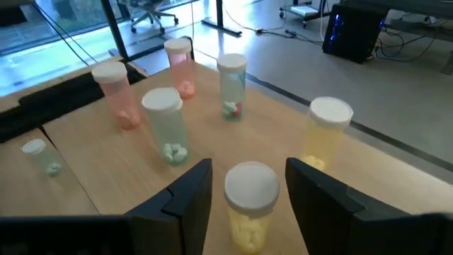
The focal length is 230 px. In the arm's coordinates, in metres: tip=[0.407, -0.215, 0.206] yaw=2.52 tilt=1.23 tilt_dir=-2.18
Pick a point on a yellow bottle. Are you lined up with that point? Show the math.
Yellow bottle: at (250, 205)
Where the gripper would land if it went straight down: (252, 173)
Gap right in the image ≈ -0.002 m
Gap up in the image ≈ -0.016 m
Image right, in the arm's axes = (cos(yaw), sin(yaw)) = (cos(2.52), sin(2.52)) = (-0.813, 0.582)
Image up, in the arm's axes = (-sin(yaw), cos(yaw)) = (-0.582, -0.813)
Move = gap right × image right + gap up × image up = -0.002 × (-0.813, 0.582) + (-0.016) × (-0.582, -0.813) = (0.011, 0.012) m
New position = tip + move = (0.407, -0.215) + (0.011, 0.012) = (0.418, -0.203) m
Length of the move = √(0.011² + 0.012²) = 0.016 m
Lined up (within 0.02 m)? 0.016 < 0.02, so yes
